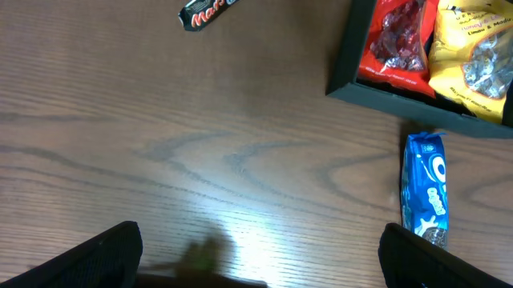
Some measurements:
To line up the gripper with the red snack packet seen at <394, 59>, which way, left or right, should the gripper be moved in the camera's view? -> right
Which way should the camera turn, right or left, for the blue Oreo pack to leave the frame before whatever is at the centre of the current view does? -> left
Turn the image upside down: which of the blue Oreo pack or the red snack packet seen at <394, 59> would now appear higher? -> the blue Oreo pack
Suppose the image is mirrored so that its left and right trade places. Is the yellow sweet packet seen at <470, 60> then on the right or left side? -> left
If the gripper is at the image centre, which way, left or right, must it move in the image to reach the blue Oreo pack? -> right
